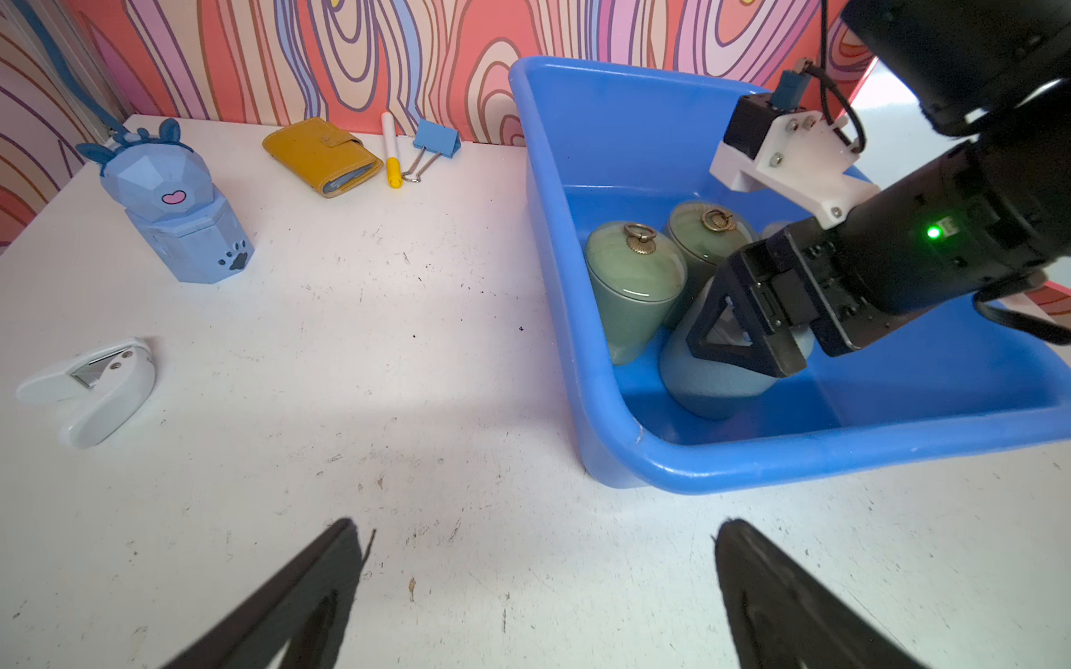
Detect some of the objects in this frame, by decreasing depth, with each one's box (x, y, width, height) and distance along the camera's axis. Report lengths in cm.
- blue binder clip: [402, 119, 59, 64]; 46.3 cm
- yellow white marker: [381, 112, 21, 77]; 41.6 cm
- yellow wallet: [262, 118, 121, 80]; 39.7 cm
- blue animal figurine: [76, 119, 178, 165]; 25.7 cm

